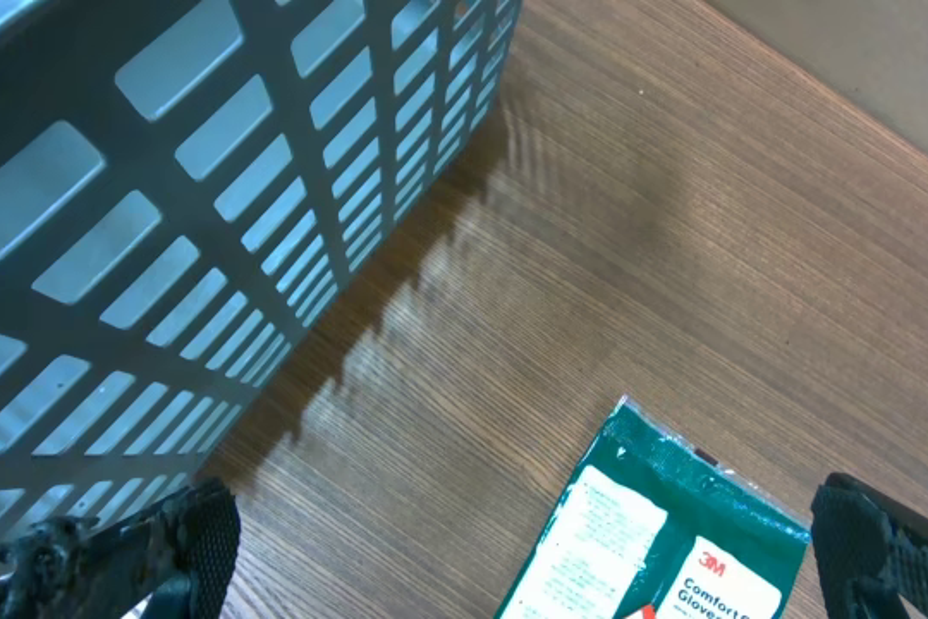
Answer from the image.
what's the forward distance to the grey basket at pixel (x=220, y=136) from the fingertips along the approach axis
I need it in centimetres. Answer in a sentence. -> Moving straight along its axis, the tool tip reaches the level of the grey basket at pixel (x=220, y=136) after 6.1 cm.
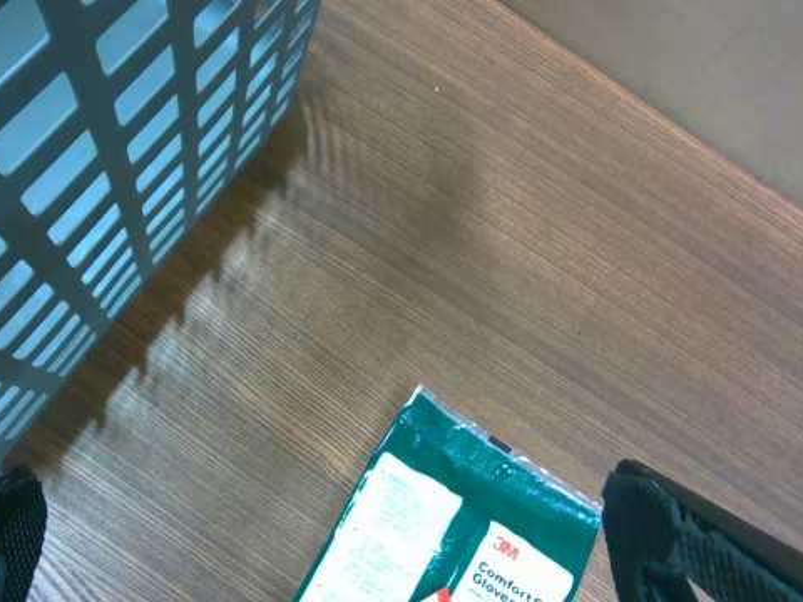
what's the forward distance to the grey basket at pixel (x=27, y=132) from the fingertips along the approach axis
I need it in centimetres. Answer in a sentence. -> Moving straight along its axis, the tool tip reaches the level of the grey basket at pixel (x=27, y=132) after 6.1 cm.
